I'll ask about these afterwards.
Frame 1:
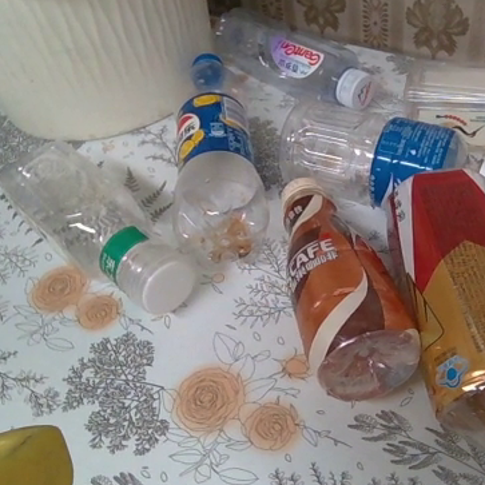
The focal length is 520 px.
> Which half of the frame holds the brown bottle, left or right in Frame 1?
Right.
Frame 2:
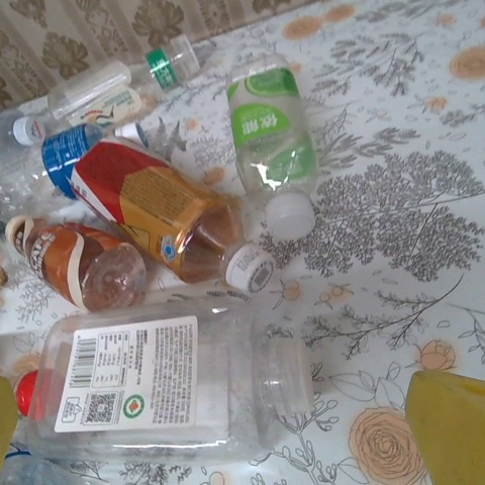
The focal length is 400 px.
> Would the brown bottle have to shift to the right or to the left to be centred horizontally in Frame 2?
Right.
